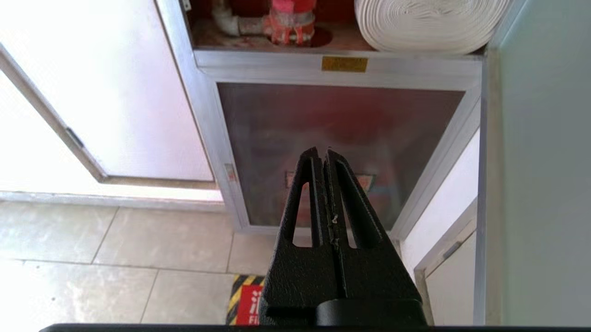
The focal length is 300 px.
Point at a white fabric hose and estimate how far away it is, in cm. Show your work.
Position in the image: (442, 26)
Edges: (359, 27), (494, 27)
Span in pixels = 494 - 359 = 135 px
Physical span ≈ 25.8 cm
Depth = focal length · physical span / span in pixels = 300 · 25.8 / 135 = 57.3 cm
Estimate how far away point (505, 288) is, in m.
0.30
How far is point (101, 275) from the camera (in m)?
1.28
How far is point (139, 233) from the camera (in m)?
1.41
